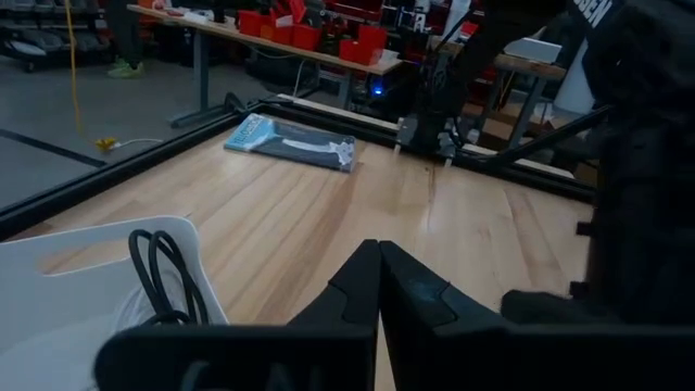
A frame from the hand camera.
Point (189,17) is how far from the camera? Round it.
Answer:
It's 269 cm away.
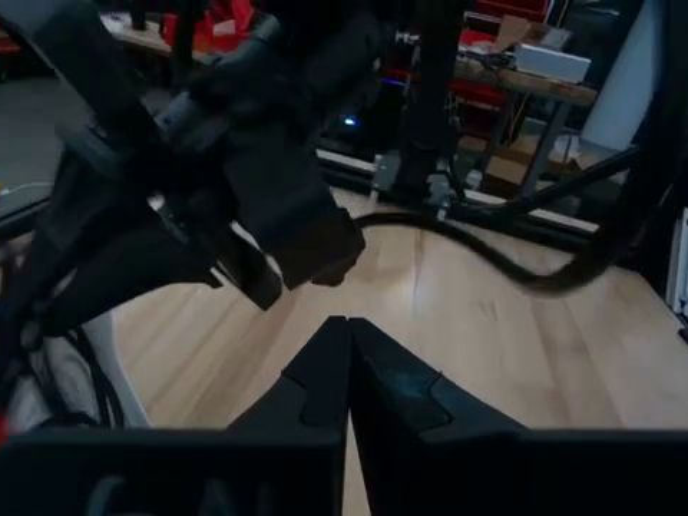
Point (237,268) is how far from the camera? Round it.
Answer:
It's 24 cm away.
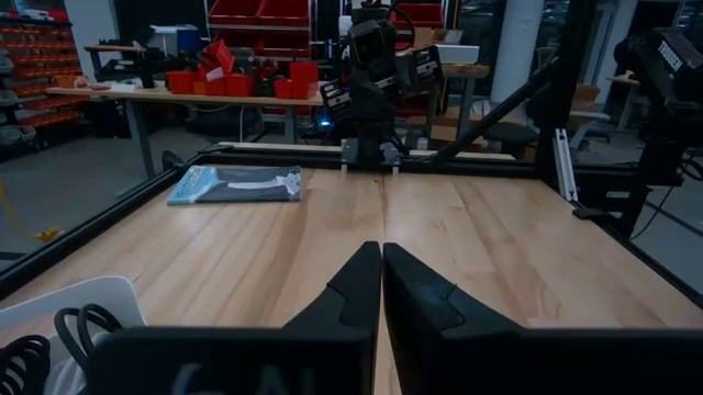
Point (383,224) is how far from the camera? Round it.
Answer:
It's 54 cm away.
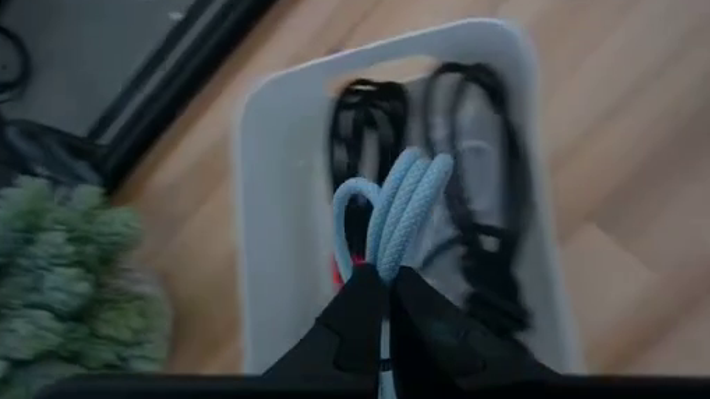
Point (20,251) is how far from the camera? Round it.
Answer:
It's 20 cm away.
